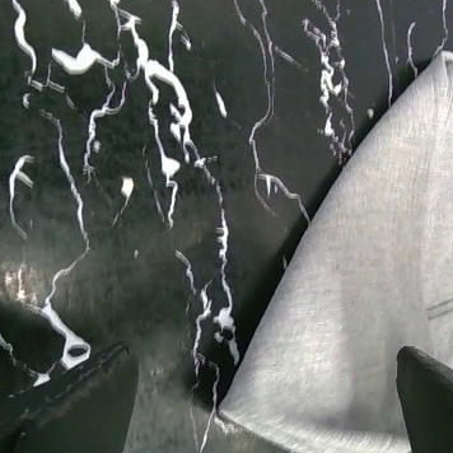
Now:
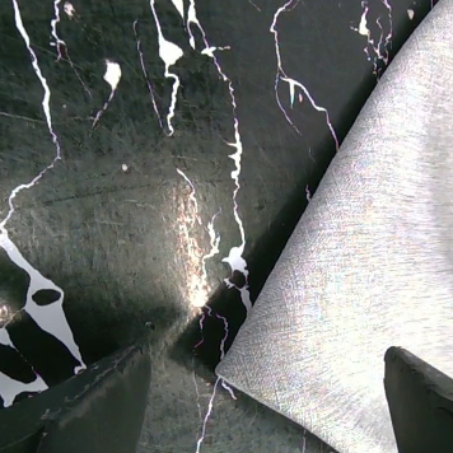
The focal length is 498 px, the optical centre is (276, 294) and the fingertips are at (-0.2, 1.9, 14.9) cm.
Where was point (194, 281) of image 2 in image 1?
[190, 336]
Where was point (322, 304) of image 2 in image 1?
[300, 349]
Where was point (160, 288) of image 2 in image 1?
[163, 342]
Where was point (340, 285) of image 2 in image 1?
[314, 334]
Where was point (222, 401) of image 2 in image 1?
[215, 433]
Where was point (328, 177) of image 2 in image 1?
[302, 248]
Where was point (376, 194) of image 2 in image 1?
[343, 259]
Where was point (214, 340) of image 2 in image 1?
[208, 383]
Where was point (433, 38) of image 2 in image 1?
[389, 133]
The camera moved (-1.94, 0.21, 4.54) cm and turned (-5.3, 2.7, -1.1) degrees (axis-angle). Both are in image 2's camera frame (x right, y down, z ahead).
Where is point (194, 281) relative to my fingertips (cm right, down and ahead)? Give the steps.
Same point in image 1: (190, 336)
Lens distortion: small
Corrected for the turn = (190, 336) rotated by (5.3, -2.7, 1.1) degrees = (166, 288)
Shift in x = 166 - 194 = -28 px
Pixels from centre = 166 - 276 = -110 px
Depth = (focal length * move right - pixels from centre * move ahead) / shift = (498 * (-1.94) - (-110) * 4.54) / (-28) = (-966.12 - (-499.4)) / (-28) = -466.72 / (-28) = 16.7 cm
Right of the camera = (x - centre x) * depth / focal length = (194 - 276) * 16.7 / 498 = -2.7 cm
Down from the camera = (y - centre y) * depth / focal length = (281 - 294) * 16.7 / 498 = -0.4 cm
From the fingertips = (right, down, depth) - fingertips = (-2.7, -0.4, 16.7) - (-0.2, 1.9, 14.9) = (-2.5, -2.3, 1.8) cm
Would closing now pinch that exact spot? no
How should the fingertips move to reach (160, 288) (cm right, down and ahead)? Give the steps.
Same point in image 1: (163, 342)
Lens distortion: small
Corrected for the turn = (163, 342) rotated by (5.3, -2.7, 1.1) degrees = (138, 294)
Shift in x = 138 - 160 = -22 px
Pixels from centre = 138 - 276 = -138 px
Depth = (focal length * move right - pixels from centre * move ahead) / shift = (498 * (-1.94) - (-138) * 4.54) / (-22) = (-966.12 - (-626.52)) / (-22) = -339.6 / (-22) = 15.4 cm
Right of the camera = (x - centre x) * depth / focal length = (160 - 276) * 15.4 / 498 = -3.6 cm
Down from the camera = (y - centre y) * depth / focal length = (288 - 294) * 15.4 / 498 = -0.2 cm
From the fingertips = (right, down, depth) - fingertips = (-3.6, -0.2, 15.4) - (-0.2, 1.9, 14.9) = (-3.4, -2.1, 0.5) cm
Would closing now pinch that exact spot? no
